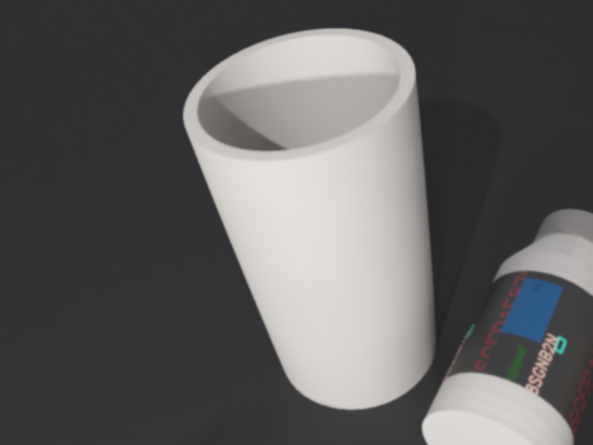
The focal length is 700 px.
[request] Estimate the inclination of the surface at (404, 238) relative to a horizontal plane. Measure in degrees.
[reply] 89
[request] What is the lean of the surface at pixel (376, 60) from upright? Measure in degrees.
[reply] 1
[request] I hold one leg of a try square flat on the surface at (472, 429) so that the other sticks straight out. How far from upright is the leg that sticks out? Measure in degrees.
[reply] 90
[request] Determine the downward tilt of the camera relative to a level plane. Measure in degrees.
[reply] 41
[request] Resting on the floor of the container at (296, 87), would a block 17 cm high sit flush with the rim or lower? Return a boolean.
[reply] false
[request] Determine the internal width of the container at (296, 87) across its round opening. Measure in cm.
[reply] 6
